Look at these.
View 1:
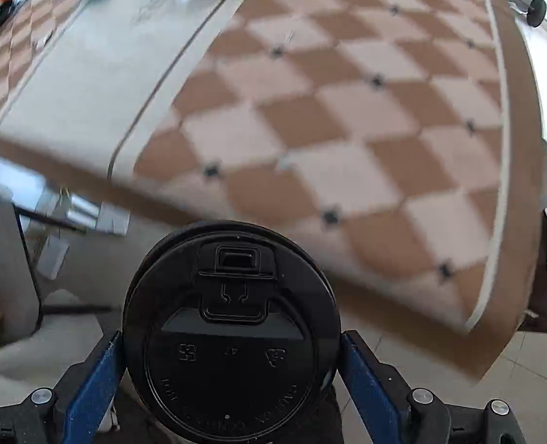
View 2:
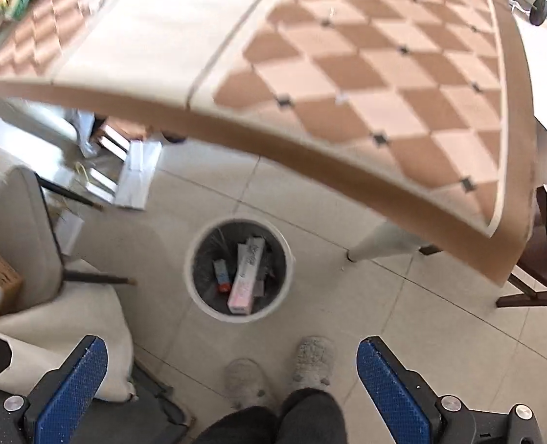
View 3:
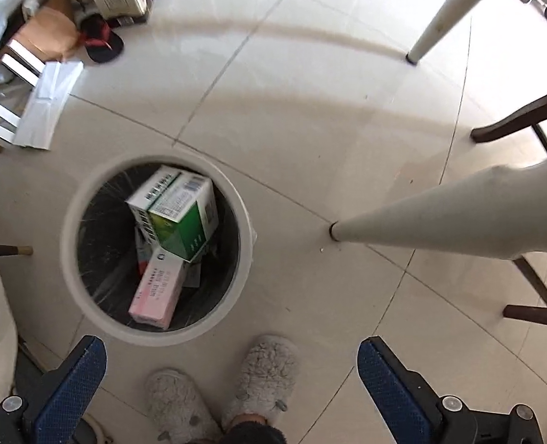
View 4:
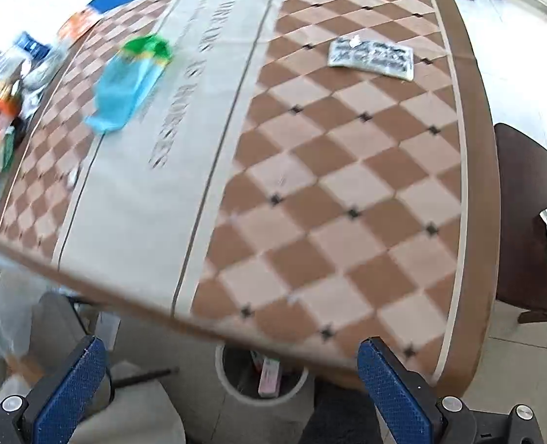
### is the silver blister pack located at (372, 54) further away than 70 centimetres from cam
No

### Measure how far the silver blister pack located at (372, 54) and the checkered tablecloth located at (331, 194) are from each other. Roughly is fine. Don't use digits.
Twenty-one centimetres

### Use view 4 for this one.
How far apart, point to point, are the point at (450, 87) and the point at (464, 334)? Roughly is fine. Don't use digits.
Twenty-eight centimetres

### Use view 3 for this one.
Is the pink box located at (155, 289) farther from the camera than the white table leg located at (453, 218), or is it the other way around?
The pink box

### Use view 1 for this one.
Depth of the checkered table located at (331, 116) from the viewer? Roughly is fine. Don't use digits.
Nineteen centimetres

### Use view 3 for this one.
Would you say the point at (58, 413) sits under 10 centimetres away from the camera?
Yes

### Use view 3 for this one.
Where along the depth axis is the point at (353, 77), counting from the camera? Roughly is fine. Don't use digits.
Sixty-eight centimetres

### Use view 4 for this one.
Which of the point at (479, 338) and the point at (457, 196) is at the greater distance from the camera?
The point at (457, 196)

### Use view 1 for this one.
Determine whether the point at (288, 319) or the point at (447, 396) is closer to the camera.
The point at (288, 319)

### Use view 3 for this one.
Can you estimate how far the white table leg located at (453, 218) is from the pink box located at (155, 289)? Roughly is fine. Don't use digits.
Thirty-four centimetres

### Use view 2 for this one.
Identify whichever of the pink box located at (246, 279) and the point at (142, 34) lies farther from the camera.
The pink box located at (246, 279)

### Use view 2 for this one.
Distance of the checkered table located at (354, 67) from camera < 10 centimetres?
No

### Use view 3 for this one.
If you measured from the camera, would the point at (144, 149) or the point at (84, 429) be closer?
The point at (144, 149)

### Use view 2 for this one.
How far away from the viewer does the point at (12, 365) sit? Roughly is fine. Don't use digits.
Thirty-eight centimetres

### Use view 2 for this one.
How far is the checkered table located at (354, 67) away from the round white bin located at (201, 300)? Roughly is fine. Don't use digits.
Fifty-eight centimetres

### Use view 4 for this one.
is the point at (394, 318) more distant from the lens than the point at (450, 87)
No

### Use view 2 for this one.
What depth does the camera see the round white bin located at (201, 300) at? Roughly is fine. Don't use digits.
Sixty-seven centimetres

